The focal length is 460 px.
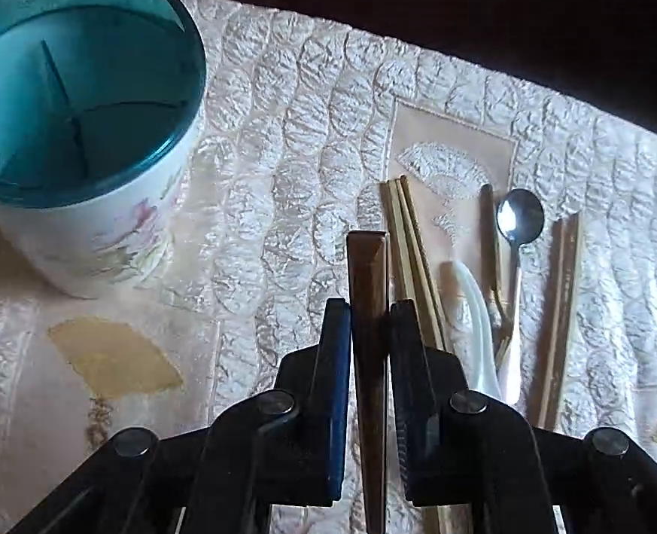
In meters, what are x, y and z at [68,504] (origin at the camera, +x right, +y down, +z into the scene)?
(-0.042, 0.039, 0.059)

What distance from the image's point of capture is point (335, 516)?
8.18 inches

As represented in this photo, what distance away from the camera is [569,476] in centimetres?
6.6

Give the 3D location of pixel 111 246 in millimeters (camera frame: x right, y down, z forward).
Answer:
(-92, -6, 180)

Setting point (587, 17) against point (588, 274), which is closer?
point (588, 274)

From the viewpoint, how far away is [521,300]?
0.295 m

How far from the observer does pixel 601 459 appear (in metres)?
0.062

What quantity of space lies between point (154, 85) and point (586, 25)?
887 millimetres

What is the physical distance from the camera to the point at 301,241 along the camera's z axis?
0.913ft

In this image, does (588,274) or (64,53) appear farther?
(588,274)

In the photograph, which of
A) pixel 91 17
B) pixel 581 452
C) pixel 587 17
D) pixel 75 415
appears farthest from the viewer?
pixel 587 17

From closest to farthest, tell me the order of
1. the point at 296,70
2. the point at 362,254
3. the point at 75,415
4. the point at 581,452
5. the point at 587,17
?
the point at 581,452 → the point at 362,254 → the point at 75,415 → the point at 296,70 → the point at 587,17

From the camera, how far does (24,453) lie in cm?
18.0

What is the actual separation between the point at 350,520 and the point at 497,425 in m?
0.167

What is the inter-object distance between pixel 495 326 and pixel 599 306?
0.335 feet

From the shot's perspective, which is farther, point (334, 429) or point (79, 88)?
point (79, 88)

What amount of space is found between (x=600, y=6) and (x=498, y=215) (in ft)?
2.321

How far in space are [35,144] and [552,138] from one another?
1.159 ft

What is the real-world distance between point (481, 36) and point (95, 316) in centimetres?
82.5

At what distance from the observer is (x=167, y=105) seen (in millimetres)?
170

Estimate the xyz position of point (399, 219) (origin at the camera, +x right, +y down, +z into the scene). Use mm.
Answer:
(46, -30, 296)

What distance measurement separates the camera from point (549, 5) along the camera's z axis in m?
0.692

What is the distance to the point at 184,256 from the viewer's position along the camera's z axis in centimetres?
25.7
